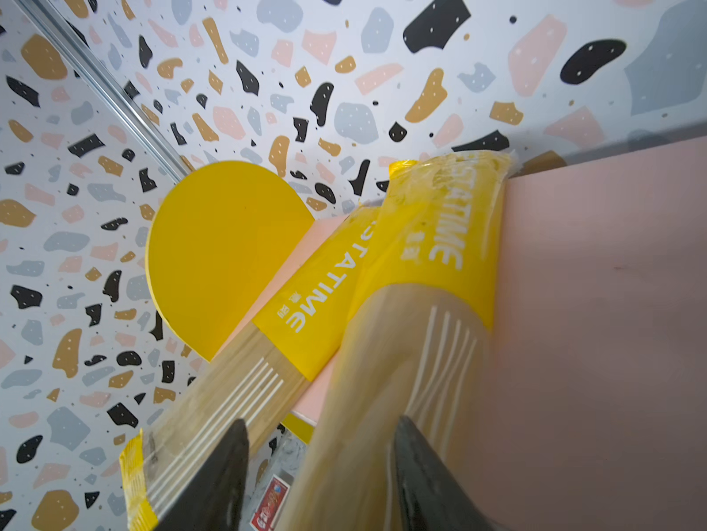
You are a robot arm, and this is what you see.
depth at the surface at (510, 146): 329 mm
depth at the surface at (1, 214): 411 mm
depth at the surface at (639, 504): 97 mm
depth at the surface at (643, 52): 250 mm
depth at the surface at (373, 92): 347 mm
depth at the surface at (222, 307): 285 mm
